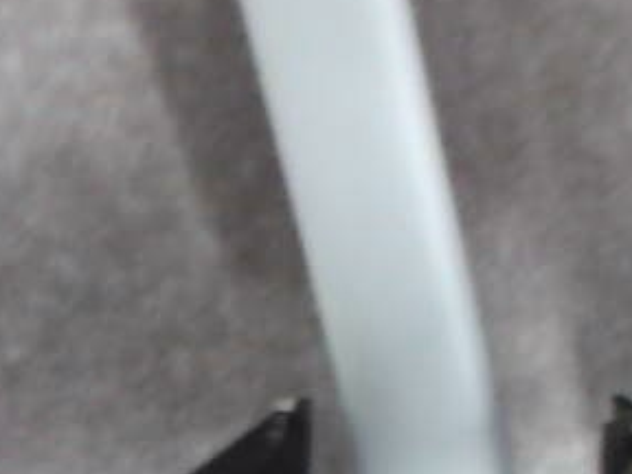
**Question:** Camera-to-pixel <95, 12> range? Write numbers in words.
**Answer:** fourteen centimetres

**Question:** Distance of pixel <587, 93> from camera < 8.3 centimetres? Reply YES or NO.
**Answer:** NO

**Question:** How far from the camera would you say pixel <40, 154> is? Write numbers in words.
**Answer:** fourteen centimetres

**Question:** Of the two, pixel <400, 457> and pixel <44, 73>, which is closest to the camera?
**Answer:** pixel <400, 457>

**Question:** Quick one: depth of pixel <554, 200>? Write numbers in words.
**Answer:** fourteen centimetres

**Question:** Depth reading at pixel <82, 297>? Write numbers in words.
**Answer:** fourteen centimetres

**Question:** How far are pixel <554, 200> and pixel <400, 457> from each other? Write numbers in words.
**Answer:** four centimetres

